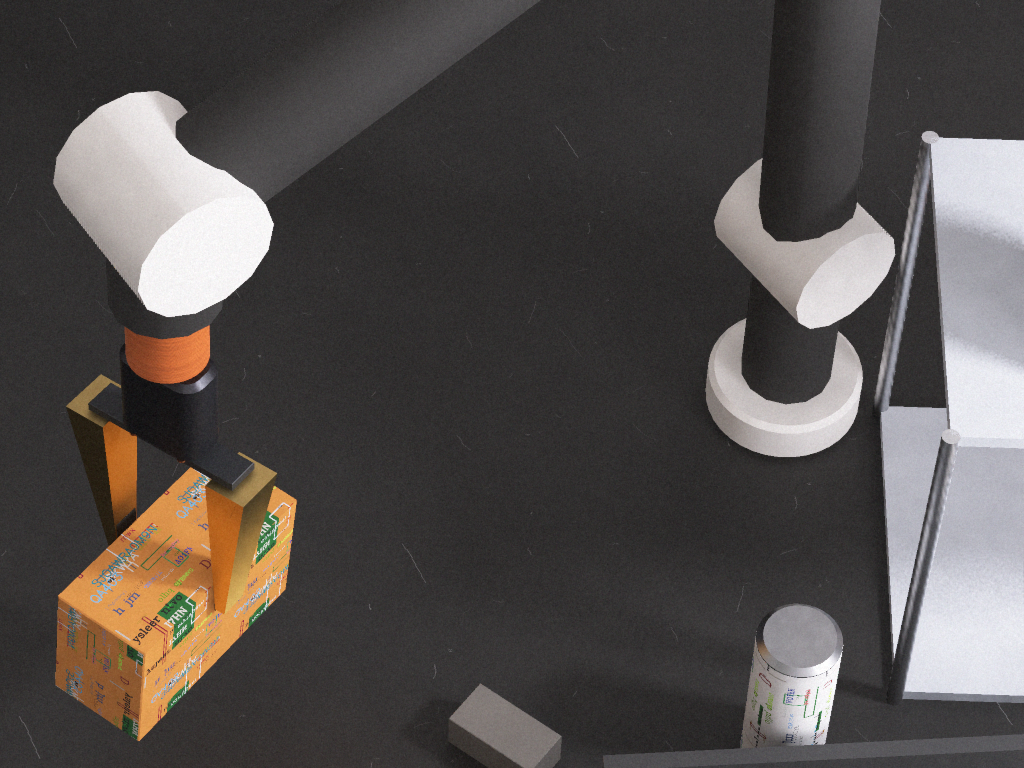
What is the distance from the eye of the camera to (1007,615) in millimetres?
2009

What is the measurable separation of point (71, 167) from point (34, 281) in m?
0.610

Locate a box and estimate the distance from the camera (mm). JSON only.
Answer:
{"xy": [161, 608], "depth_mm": 1767}

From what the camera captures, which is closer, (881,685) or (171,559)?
(171,559)

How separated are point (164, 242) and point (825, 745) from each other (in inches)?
22.52

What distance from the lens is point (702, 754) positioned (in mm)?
1865

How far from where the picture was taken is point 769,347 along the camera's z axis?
2.040m

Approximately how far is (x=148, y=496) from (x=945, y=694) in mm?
550

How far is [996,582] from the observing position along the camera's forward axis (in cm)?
202.5

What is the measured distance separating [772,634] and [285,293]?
0.508 meters

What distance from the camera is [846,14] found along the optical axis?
5.830 feet

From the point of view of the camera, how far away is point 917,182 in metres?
1.923

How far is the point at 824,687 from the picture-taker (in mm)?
1854

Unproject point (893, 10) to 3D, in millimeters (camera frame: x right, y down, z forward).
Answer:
(295, -289, 2360)

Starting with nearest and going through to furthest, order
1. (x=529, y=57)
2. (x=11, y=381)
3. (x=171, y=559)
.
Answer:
1. (x=171, y=559)
2. (x=11, y=381)
3. (x=529, y=57)

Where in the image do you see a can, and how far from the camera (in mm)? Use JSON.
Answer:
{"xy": [792, 678], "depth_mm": 1838}

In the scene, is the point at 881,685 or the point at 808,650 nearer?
the point at 808,650

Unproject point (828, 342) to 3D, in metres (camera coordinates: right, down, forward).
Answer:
(0.212, -0.028, 2.043)

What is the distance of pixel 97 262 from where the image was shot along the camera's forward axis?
2.193 meters
